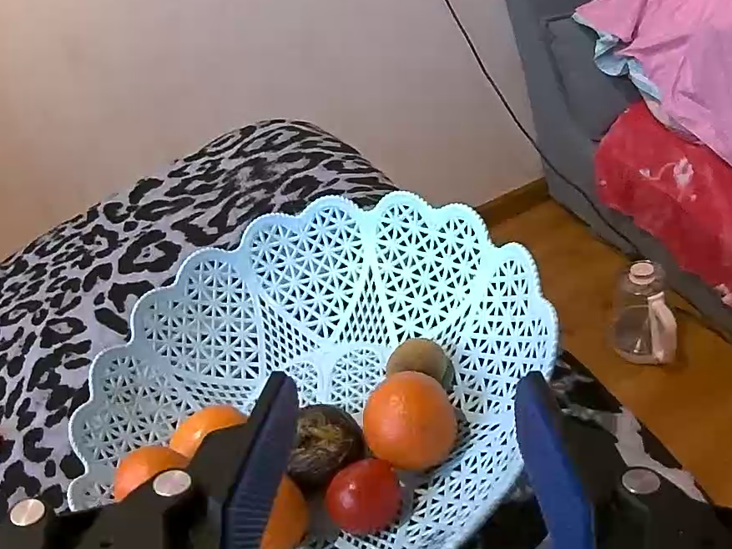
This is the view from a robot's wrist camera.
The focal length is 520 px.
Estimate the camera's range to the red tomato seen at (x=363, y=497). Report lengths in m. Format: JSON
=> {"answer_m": 0.170}
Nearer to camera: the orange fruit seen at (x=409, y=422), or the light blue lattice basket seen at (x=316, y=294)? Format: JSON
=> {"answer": "orange fruit"}
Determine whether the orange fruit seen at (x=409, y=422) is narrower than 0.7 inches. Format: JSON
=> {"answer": false}
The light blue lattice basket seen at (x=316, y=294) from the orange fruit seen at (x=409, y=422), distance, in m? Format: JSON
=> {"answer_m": 0.117}
